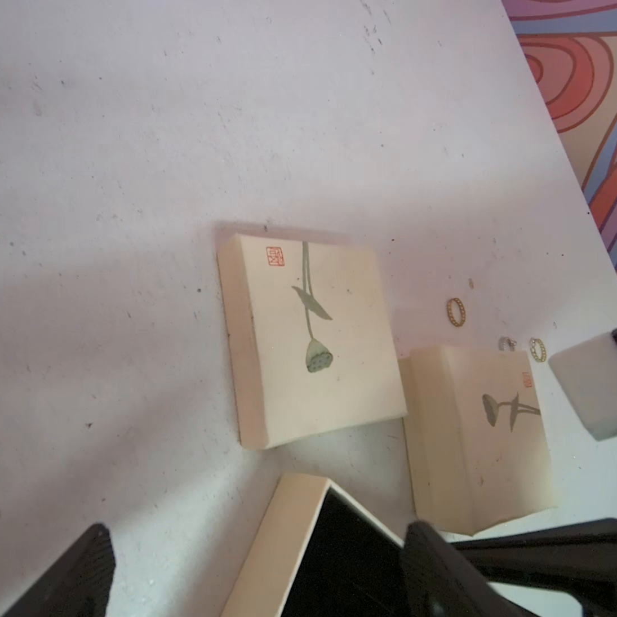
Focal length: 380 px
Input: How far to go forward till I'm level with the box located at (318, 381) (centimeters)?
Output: Roughly 8.1 cm ahead of the tips.
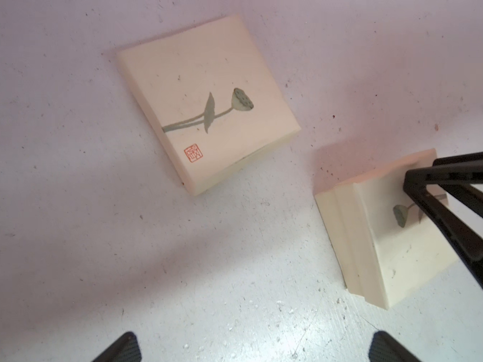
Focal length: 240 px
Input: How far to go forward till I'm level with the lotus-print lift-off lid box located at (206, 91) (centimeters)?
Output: Roughly 10.6 cm ahead of the tips.
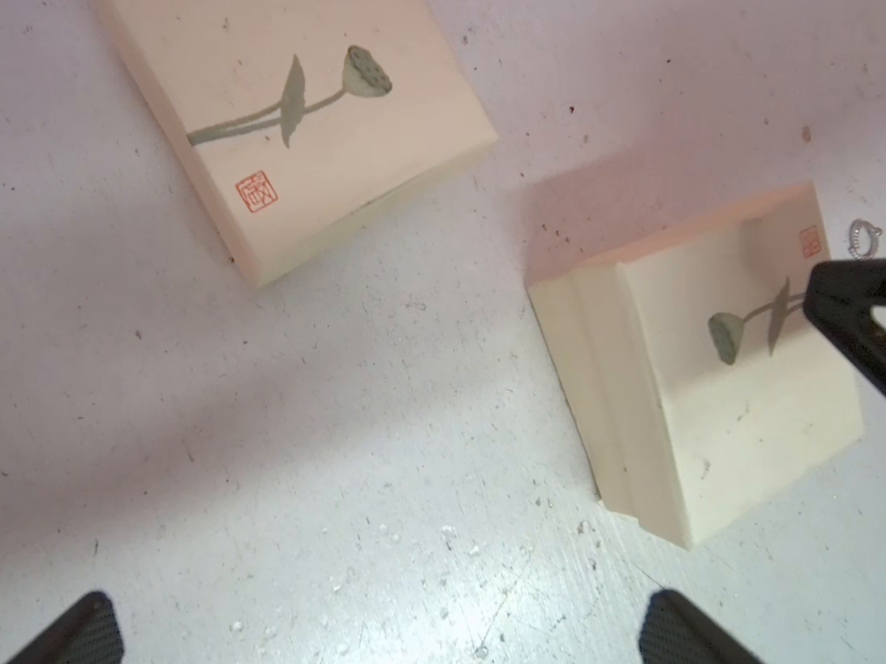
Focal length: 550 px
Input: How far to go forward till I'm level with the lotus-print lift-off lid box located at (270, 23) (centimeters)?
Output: Roughly 11.0 cm ahead of the tips.
